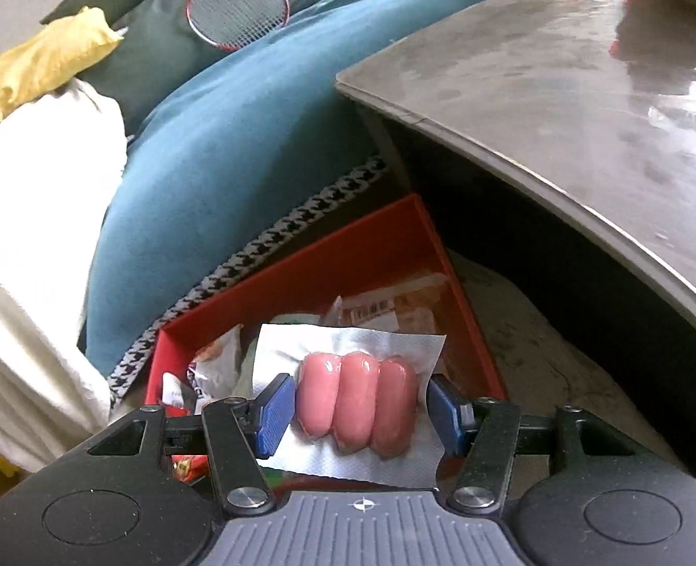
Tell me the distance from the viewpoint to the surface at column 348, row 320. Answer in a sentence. From where the picture was taken, the surface at column 348, row 320 is about 29.1 centimeters away.
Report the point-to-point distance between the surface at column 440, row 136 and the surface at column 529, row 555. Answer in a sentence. The real-world distance between the surface at column 440, row 136 and the surface at column 529, row 555 is approximately 18.4 centimeters.
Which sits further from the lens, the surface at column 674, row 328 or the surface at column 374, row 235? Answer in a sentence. Of the surface at column 374, row 235 and the surface at column 674, row 328, the camera is farther from the surface at column 374, row 235.
